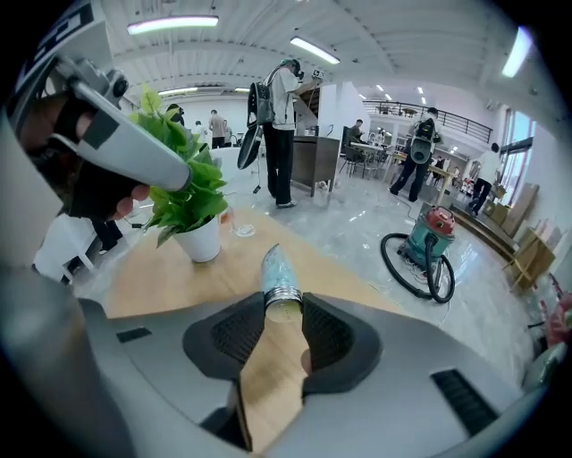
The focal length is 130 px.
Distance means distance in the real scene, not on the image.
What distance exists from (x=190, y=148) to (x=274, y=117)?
47.45 inches

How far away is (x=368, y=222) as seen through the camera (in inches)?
51.10

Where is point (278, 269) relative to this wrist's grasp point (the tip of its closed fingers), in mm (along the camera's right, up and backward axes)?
(0, 15, -11)

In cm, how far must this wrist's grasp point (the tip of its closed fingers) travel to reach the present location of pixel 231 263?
21.3

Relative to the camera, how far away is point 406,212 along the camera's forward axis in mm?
1531

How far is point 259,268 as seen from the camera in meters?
0.275

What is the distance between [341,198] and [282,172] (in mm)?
966

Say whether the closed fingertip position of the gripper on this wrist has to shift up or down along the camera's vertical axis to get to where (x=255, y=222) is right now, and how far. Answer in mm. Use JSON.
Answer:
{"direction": "up", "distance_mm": 68}

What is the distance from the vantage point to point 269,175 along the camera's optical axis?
156.7 cm

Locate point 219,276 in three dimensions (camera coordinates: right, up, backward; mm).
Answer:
(-137, -103, -253)

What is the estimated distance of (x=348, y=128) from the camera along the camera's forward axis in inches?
136.71

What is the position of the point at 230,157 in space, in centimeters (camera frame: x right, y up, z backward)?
(-114.1, 142.5, -247.9)

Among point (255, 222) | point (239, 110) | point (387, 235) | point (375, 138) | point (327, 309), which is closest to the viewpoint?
point (327, 309)

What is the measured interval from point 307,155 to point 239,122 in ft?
15.061

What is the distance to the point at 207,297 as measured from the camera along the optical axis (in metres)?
0.214

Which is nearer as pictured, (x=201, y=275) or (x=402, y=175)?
(x=201, y=275)

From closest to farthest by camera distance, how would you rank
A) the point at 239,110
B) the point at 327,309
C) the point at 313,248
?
the point at 327,309, the point at 313,248, the point at 239,110

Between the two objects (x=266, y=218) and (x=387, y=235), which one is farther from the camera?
(x=387, y=235)

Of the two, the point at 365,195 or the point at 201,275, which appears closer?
the point at 201,275

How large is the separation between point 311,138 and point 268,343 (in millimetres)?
1784

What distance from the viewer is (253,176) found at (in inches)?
104.95

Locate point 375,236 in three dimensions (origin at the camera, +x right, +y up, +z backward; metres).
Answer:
(0.827, -0.087, -1.101)

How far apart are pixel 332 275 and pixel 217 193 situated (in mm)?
265

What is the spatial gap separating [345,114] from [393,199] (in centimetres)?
336.1

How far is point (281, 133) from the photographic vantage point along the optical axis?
3.684ft

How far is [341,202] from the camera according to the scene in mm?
1680

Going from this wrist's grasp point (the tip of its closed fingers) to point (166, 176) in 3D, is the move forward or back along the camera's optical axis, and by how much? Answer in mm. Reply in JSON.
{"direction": "back", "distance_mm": 38}
